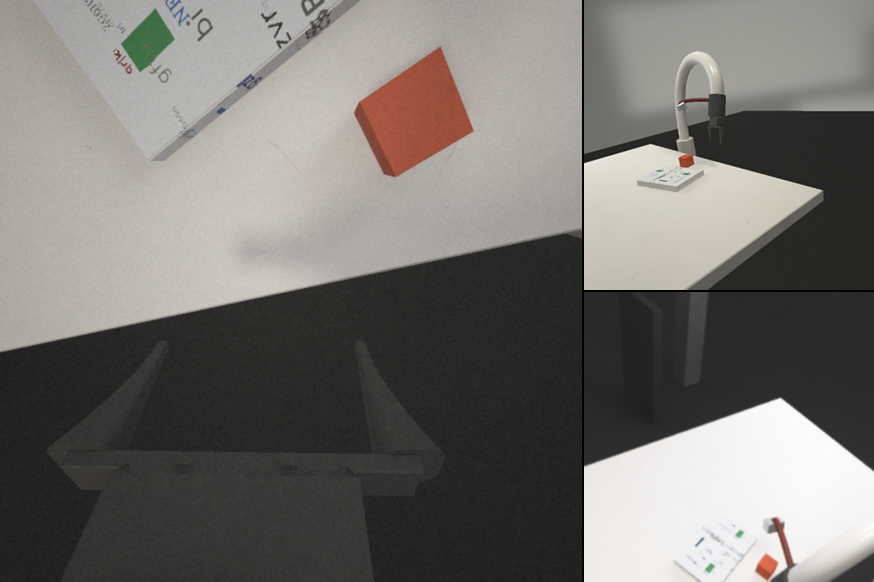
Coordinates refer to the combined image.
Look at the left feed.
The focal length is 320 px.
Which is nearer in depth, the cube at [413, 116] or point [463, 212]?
the cube at [413, 116]
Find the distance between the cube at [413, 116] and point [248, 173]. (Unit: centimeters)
10.1 centimeters
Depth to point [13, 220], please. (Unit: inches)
9.3 inches
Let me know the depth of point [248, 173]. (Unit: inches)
8.1 inches
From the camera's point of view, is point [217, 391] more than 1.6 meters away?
no
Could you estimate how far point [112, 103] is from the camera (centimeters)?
18.1 centimeters
